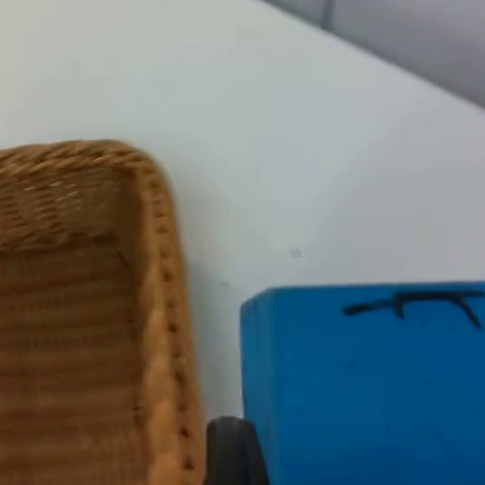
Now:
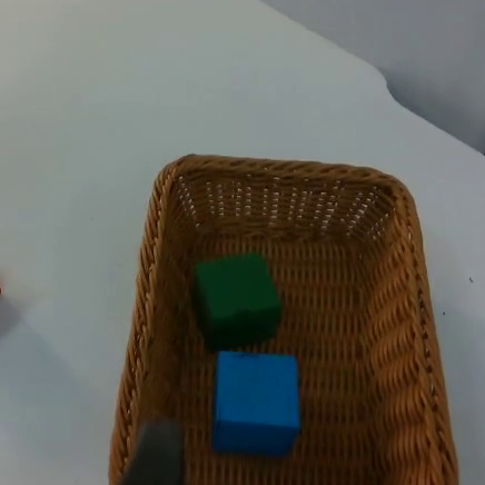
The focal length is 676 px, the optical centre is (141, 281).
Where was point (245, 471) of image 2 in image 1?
out of view
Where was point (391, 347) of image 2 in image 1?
[157, 425]
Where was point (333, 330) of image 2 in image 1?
[102, 385]
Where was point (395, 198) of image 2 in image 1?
[141, 184]
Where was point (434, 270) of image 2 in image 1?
[245, 248]
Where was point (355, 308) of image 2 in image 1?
[132, 342]
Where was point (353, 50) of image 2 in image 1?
out of view
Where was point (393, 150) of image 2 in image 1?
[189, 51]
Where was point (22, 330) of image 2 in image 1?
out of view
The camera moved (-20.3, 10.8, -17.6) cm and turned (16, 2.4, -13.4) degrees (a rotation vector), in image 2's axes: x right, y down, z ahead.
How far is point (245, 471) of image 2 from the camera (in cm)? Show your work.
Match in image 1: out of view, so can't triangulate
Depth by eye ≈ 44.9 cm
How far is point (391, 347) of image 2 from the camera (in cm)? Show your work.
Match in image 1: (157, 425)
Lens distortion: small
Without the rotation = (157, 425) rotated by (-16, -2.4, 13.4) degrees = (68, 635)
Parallax in x = 68 - 391 = -323 px
Pixels from centre = 68 - 141 = -73 px
Depth = (focal length * move right - pixels from centre * move ahead) / parallax = (676 * (-20.3) - (-73) * (-17.6)) / (-323) = (-13722.8 - 1284.8) / (-323) = -15007.6 / (-323) = 46.5 cm
